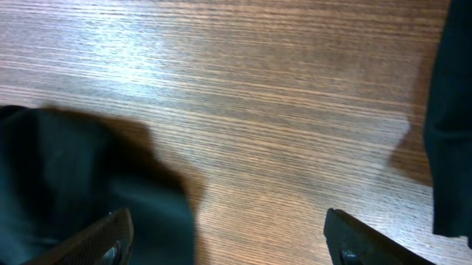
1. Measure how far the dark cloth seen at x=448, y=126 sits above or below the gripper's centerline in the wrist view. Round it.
up 1 inch
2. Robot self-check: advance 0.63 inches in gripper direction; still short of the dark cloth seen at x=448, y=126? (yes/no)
yes
